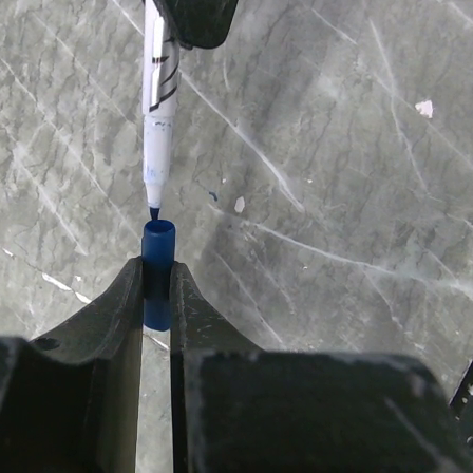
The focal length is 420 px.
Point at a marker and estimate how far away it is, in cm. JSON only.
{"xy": [162, 48], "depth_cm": 11.1}
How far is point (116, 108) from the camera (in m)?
0.234
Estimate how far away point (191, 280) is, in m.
0.119
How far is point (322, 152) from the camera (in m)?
0.215
